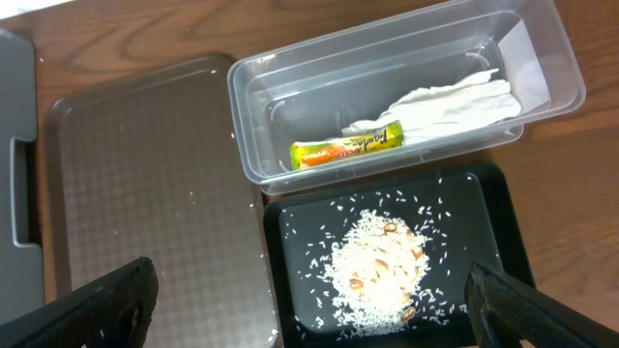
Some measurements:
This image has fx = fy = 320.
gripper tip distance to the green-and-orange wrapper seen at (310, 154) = 28.3 cm
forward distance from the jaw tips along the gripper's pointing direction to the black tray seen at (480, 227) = 23.2 cm
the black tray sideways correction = right: 19.9 cm
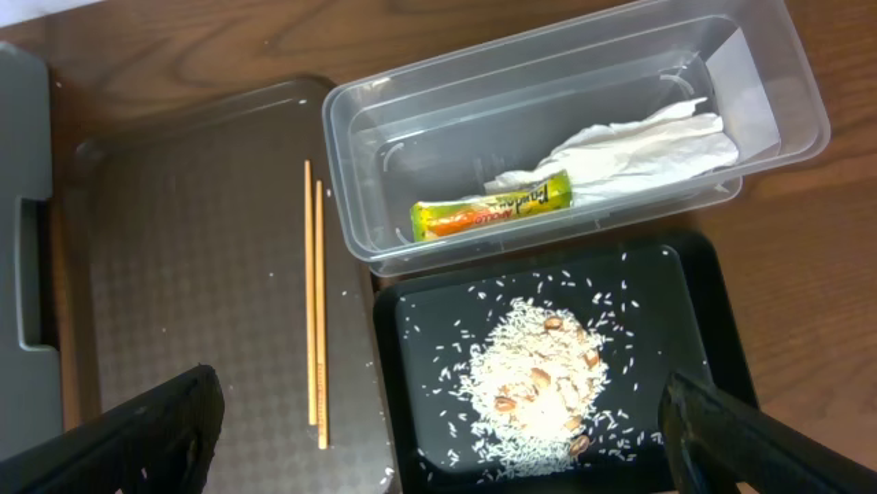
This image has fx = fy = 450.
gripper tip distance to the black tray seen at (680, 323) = 33.5 cm
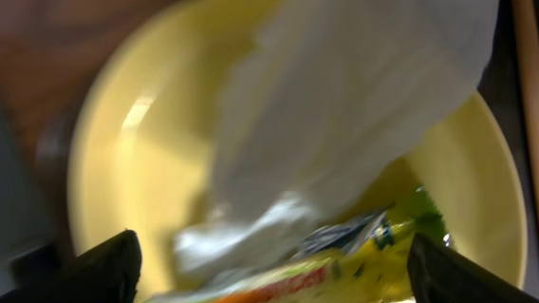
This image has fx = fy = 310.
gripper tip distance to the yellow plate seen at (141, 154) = 9.5 cm
